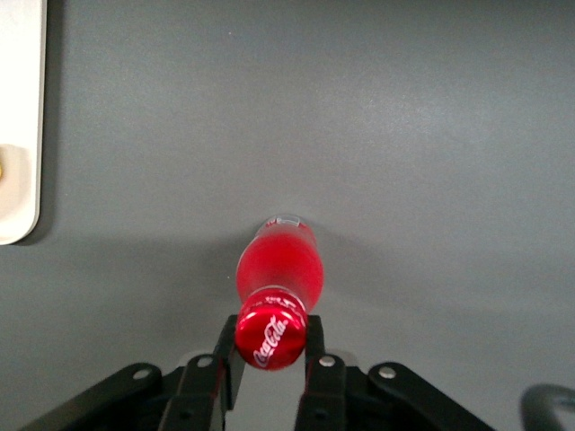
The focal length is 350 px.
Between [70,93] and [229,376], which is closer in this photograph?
[229,376]

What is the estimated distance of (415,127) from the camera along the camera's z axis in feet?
0.984

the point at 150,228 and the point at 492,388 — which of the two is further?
the point at 492,388

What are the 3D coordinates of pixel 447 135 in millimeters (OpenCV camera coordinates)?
(136, -71, 301)

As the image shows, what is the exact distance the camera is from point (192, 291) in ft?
1.035

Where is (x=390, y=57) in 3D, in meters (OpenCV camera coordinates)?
(0.084, -0.136, 0.293)

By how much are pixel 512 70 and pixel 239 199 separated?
26.1 centimetres

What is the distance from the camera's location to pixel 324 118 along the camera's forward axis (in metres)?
0.298

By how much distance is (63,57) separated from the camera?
0.291m

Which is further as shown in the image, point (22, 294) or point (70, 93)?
point (22, 294)

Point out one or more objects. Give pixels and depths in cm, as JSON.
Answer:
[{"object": "coke bottle", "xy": [277, 278], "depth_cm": 16.3}, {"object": "tray", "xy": [21, 126], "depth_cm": 29.5}]

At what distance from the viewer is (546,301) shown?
0.320m

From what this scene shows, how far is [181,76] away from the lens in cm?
29.3

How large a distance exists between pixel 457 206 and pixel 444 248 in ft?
0.128

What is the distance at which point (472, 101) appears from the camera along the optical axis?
298 mm

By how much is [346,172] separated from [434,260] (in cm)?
11.4

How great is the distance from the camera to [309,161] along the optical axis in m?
0.302

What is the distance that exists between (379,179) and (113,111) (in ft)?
0.781
